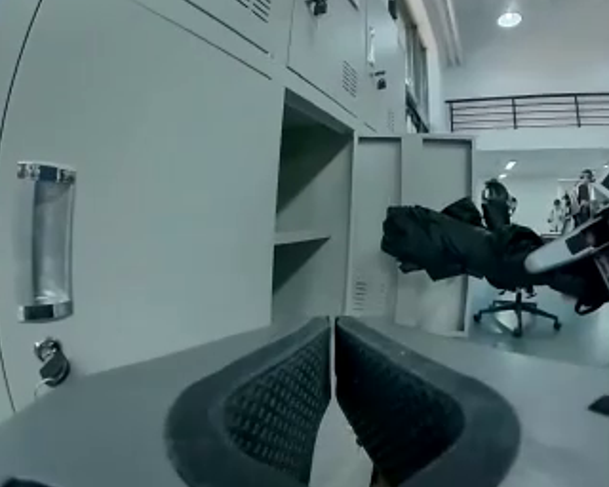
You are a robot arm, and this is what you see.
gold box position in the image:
not found
